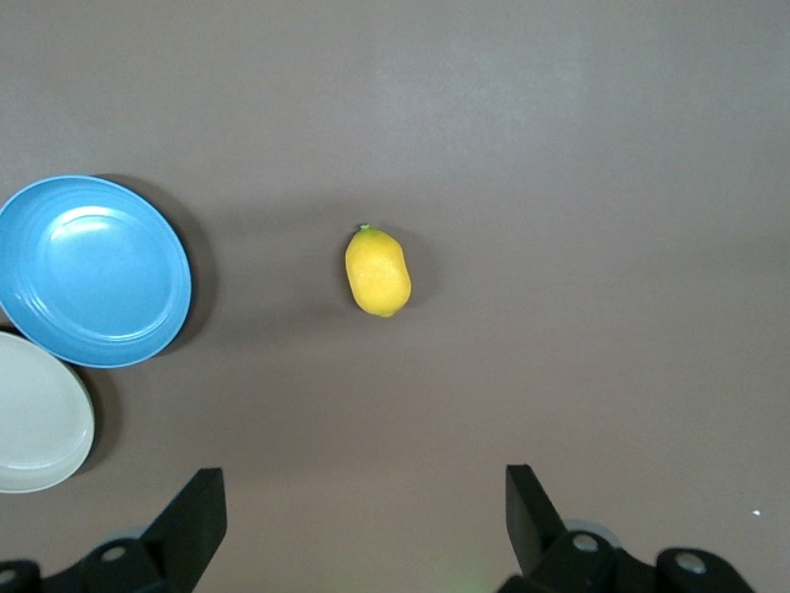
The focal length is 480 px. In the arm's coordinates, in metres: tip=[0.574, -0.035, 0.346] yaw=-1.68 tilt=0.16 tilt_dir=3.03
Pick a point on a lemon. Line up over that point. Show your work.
Lemon: at (377, 271)
Spot straight below the gripper: (382, 276)
Offset right in the picture ≈ -0.006 m
Offset up in the picture ≈ 0.005 m
Picture right, in the arm's axes = (cos(yaw), sin(yaw)) = (cos(-1.68), sin(-1.68)) = (-0.109, -0.994)
Picture up, in the arm's axes = (-sin(yaw), cos(yaw)) = (0.994, -0.109)
Move = offset right × picture right + offset up × picture up = -0.006 × (-0.109, -0.994) + 0.005 × (0.994, -0.109) = (0.006, 0.005) m
Target = tip + move = (0.574, -0.035) + (0.006, 0.005) = (0.580, -0.030) m
Distance to move = √(0.006² + 0.005²) = 0.008 m
Lined up to begin with (within 0.02 m)? 0.008 < 0.02, so yes
